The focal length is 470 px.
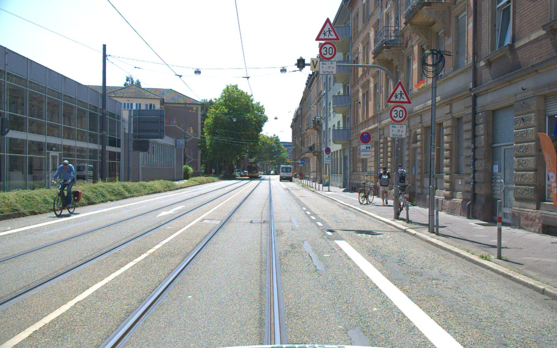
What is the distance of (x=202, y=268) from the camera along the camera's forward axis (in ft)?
24.4

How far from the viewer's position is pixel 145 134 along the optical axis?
141 ft

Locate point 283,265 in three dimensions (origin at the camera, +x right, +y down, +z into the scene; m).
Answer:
(0.00, 1.51, 7.87)

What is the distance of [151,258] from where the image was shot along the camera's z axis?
8.14m

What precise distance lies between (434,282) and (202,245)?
16.3 ft

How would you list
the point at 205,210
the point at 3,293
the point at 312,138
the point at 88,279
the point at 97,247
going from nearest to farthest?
1. the point at 3,293
2. the point at 88,279
3. the point at 97,247
4. the point at 205,210
5. the point at 312,138

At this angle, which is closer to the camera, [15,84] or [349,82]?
[15,84]

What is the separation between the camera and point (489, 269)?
809 cm

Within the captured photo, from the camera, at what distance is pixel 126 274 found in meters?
6.97

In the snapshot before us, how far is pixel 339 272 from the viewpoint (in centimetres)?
749

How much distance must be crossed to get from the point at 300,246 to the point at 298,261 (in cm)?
157

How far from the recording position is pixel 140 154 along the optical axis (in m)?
47.9

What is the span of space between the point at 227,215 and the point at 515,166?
9387 millimetres

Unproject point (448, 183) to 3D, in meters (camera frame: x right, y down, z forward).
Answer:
(6.25, 0.43, 17.66)

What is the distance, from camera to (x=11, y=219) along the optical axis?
1444 cm

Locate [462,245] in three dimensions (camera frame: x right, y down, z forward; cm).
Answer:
(387, 152, 1008)

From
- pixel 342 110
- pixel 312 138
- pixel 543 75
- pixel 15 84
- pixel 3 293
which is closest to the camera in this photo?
pixel 3 293

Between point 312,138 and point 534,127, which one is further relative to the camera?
point 312,138

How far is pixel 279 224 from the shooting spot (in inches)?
547

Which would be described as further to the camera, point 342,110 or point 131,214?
point 342,110

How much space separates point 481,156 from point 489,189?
3.43 ft

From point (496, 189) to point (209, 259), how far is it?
10105mm

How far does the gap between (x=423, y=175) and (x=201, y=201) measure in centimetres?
1091
